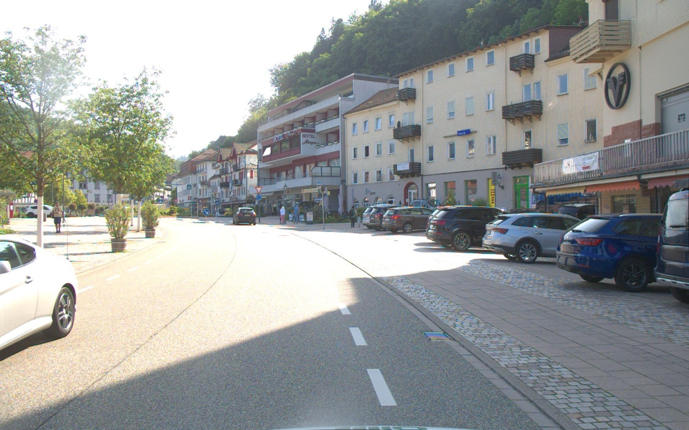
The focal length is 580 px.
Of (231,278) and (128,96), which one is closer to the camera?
(231,278)

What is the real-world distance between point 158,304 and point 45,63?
29.6ft

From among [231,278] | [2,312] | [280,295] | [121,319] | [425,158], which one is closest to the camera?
[2,312]

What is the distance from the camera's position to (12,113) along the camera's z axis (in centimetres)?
1630

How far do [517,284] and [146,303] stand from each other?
7.29 m

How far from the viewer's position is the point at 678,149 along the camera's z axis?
54.2ft

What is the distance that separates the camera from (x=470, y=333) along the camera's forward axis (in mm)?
7528

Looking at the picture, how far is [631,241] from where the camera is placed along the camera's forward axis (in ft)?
35.7

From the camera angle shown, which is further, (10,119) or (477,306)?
(10,119)

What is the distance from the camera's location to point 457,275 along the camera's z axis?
13945mm

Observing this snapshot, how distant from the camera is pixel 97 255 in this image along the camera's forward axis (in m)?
21.5

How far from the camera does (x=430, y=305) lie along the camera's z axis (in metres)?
9.70

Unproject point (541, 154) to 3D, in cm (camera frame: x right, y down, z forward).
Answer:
(1528, -436, 4632)

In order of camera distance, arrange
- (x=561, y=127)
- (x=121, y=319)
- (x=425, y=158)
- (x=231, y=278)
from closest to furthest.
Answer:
1. (x=121, y=319)
2. (x=231, y=278)
3. (x=561, y=127)
4. (x=425, y=158)

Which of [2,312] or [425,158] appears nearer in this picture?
[2,312]

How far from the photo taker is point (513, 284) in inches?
476

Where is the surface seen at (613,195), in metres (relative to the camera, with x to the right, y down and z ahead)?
(11.24, -0.64, 24.69)

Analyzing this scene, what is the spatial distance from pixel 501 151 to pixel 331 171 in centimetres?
2699

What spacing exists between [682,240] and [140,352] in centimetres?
794

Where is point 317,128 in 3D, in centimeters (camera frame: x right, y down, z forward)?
(-444, -1071, 7852)

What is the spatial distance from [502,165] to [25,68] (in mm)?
40823

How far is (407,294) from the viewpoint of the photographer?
35.8 ft

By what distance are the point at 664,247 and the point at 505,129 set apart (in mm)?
41535
